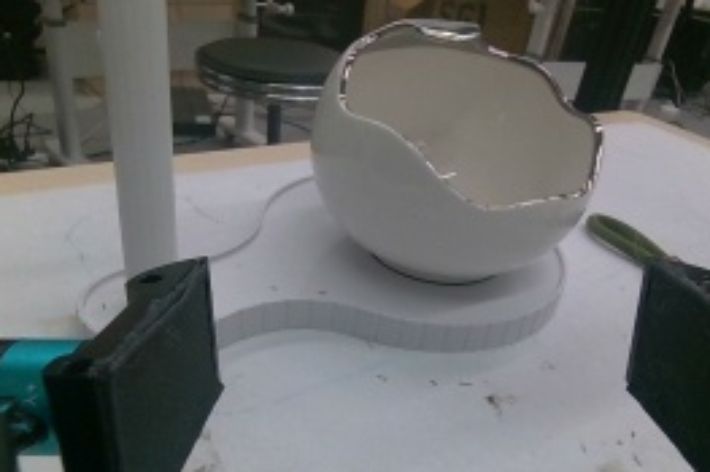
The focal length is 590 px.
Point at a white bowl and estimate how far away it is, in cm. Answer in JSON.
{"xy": [457, 146], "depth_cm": 33.7}
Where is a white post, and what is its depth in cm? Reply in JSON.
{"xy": [139, 165], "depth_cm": 20.4}
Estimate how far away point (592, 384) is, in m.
0.26
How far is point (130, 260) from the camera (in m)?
0.23
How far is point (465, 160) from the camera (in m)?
0.34
